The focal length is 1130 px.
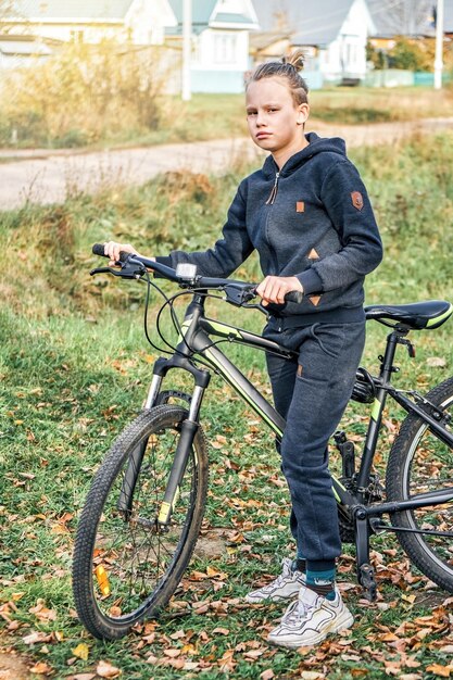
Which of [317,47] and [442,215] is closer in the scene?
[442,215]

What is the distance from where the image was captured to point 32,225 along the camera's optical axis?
9883 mm

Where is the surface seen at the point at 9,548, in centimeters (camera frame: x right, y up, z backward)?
(-95, -91, -496)

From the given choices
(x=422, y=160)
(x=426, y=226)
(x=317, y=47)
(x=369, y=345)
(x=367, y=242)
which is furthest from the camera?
(x=317, y=47)

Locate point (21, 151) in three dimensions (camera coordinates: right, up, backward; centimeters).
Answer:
(-208, 191, -1144)

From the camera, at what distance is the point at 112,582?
4340 millimetres

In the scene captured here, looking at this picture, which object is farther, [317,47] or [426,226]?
[317,47]

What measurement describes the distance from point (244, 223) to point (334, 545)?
123cm

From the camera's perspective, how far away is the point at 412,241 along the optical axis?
11477mm

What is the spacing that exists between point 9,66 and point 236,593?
8.33m

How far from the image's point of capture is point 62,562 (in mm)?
4801

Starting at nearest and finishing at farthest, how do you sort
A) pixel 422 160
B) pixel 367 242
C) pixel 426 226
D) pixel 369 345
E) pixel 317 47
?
pixel 367 242 < pixel 369 345 < pixel 426 226 < pixel 422 160 < pixel 317 47

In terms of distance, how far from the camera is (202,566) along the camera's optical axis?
4.74 metres

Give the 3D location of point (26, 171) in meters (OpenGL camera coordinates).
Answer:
(-1.89, 1.60, -10.70)

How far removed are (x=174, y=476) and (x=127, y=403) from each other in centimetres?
292

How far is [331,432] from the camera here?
4.00 metres

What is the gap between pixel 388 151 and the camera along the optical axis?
47.4 ft

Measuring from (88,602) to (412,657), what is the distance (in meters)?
1.13

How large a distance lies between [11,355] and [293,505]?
147 inches

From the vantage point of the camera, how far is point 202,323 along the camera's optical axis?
3.95m

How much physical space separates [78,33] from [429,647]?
32.2ft

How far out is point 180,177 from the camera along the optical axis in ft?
38.5

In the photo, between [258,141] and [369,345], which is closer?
[258,141]
